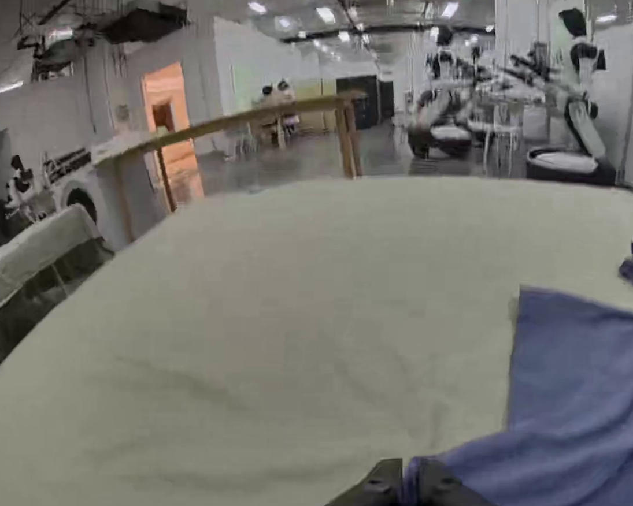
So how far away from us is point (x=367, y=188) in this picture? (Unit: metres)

about 0.887 m

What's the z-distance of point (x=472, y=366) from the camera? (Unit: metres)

about 0.256 m

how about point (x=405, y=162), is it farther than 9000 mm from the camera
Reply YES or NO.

NO

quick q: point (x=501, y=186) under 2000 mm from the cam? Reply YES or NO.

YES

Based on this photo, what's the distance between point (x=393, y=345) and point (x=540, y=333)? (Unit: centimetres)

about 15.2 cm

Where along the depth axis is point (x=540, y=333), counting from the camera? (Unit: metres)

about 0.264 m

